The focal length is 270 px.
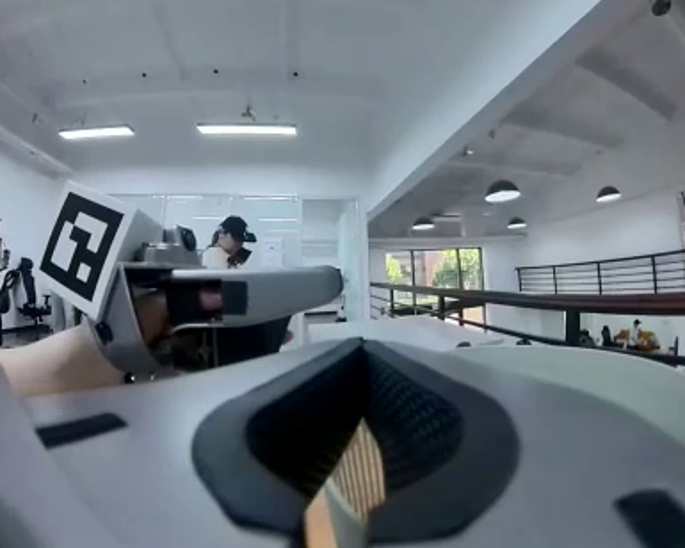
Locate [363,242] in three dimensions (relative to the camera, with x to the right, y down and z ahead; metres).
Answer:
(0.298, -0.434, 3.791)

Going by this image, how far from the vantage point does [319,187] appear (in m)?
3.82

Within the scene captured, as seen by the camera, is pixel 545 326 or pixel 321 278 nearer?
pixel 321 278

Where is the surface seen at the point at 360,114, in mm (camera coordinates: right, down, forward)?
(220, -2301, 3453)

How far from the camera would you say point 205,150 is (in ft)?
12.22

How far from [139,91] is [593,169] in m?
8.32

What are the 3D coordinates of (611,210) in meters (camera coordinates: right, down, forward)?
(5.454, -0.999, 3.825)

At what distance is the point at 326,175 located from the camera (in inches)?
151.08

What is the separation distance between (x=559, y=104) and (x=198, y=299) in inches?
192.61

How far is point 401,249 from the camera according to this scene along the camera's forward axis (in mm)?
5950

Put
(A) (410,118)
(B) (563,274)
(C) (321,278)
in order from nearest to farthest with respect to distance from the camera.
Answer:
(C) (321,278), (A) (410,118), (B) (563,274)

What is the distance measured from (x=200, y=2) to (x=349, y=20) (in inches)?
58.63

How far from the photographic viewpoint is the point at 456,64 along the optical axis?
145.8 cm

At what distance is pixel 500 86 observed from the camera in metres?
1.09

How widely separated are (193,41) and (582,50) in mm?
3469

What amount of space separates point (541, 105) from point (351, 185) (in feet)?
10.69

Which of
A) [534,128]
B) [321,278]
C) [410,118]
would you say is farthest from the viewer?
[534,128]

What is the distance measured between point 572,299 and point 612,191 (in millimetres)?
4728

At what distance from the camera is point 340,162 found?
3862 millimetres

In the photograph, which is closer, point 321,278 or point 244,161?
point 321,278

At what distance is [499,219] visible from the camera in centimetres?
573.6

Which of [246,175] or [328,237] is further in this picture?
[328,237]

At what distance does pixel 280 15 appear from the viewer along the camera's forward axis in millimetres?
1823
